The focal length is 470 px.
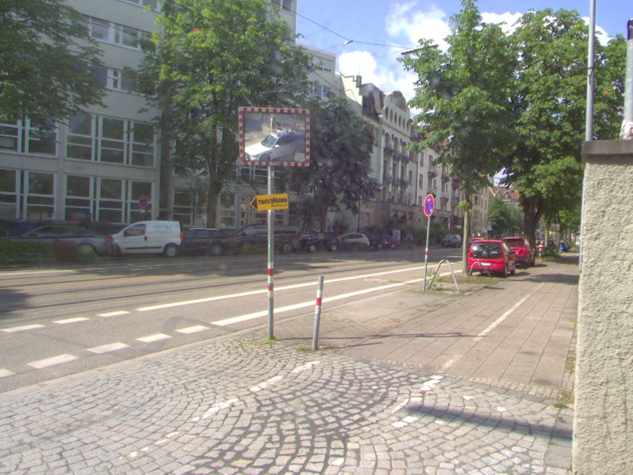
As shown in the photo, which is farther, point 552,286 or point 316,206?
point 316,206

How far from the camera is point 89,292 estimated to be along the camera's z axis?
10812 millimetres

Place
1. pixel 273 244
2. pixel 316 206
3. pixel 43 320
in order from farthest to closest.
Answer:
pixel 316 206, pixel 273 244, pixel 43 320

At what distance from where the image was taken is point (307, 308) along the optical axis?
994 cm

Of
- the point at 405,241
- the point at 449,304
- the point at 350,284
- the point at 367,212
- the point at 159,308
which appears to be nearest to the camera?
the point at 159,308

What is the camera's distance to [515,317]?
850cm

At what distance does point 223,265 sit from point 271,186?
752 inches

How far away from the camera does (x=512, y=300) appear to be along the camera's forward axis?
1117 centimetres

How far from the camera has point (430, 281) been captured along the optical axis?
15.6m

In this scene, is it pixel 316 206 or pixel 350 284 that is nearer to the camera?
pixel 350 284

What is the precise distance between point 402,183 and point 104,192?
143 ft

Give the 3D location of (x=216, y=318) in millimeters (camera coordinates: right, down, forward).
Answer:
(-1713, 1353, 8512)

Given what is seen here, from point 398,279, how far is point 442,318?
7.93 m

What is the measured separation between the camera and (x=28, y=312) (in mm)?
8360

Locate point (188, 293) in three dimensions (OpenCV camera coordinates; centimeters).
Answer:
(-287, 122, 1119)

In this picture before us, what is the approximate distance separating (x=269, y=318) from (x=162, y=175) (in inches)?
1308

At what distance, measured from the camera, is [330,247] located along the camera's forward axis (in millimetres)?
37015

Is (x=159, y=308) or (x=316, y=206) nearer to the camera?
(x=159, y=308)

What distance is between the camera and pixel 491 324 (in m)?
7.85

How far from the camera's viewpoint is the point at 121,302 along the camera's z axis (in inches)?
375

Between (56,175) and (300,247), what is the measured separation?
49.8 ft

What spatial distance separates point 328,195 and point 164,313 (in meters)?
31.7

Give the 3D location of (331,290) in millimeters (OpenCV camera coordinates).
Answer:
(436, 1367, 12889)
